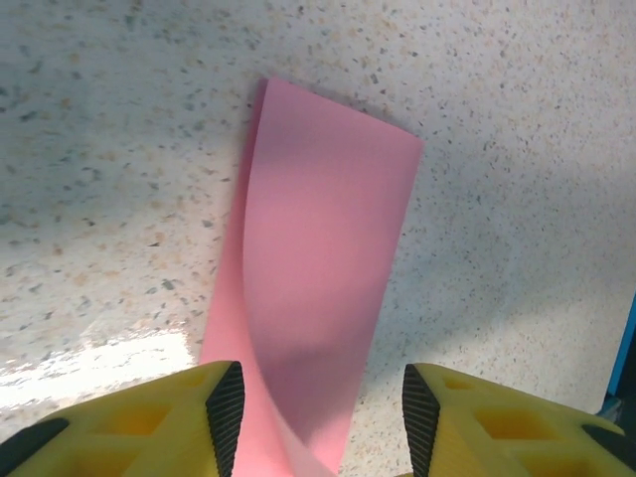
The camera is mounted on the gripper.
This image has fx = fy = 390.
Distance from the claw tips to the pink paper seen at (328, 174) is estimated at 3.9in.
